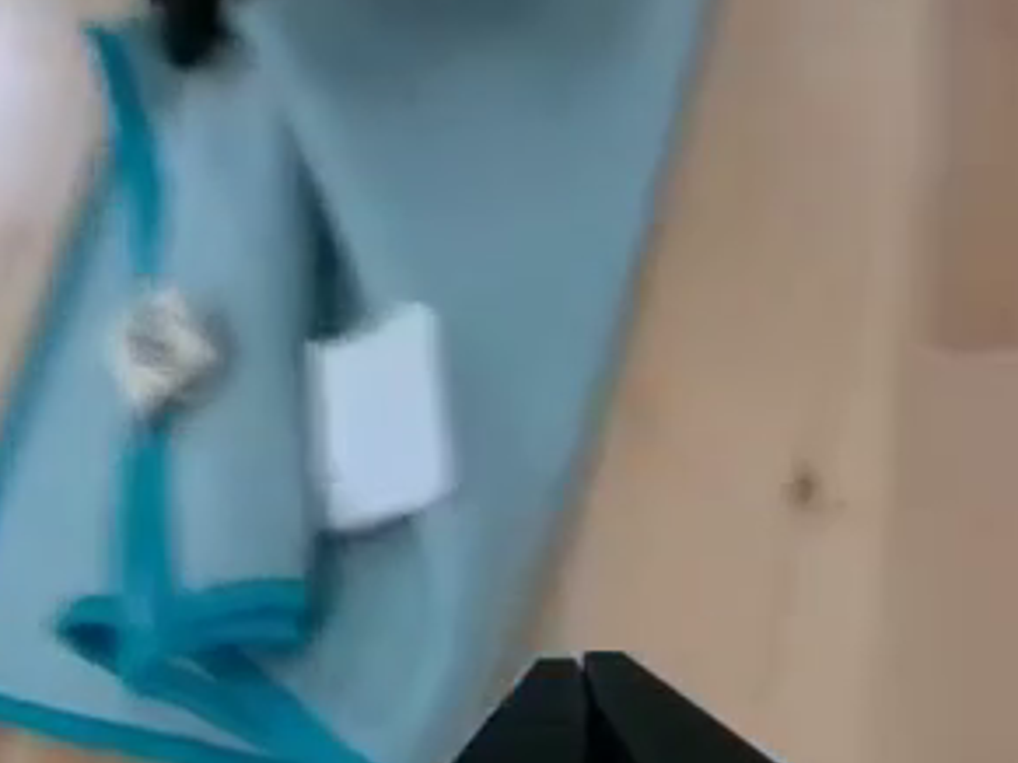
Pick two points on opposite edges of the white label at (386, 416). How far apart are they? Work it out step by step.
Physical size ≈ 2.9 cm
Endpoints: (308, 426), (447, 409)
Size in pixels = √((447 - 308)² + (426 - 409)²) = 140 px
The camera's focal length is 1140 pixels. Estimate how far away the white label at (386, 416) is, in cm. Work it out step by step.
Depth = focal length · physical size / size in pixels = 1140 · 2.9 / 140 = 23.6 cm
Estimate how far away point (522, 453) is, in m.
0.217
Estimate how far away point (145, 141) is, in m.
0.289
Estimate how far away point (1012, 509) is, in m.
0.177
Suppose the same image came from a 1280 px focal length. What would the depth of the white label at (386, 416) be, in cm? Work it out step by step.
Depth = focal length · physical size / size in pixels = 1280 · 2.9 / 140 = 26.5 cm
